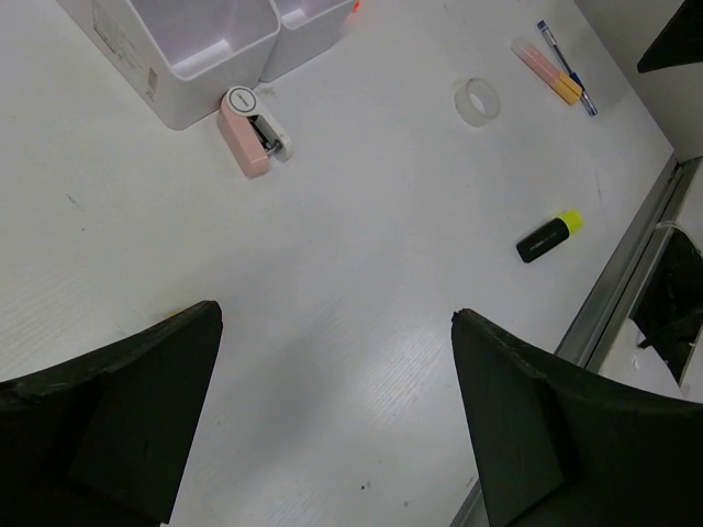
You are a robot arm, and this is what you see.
The pink stapler lies to the gripper's left.
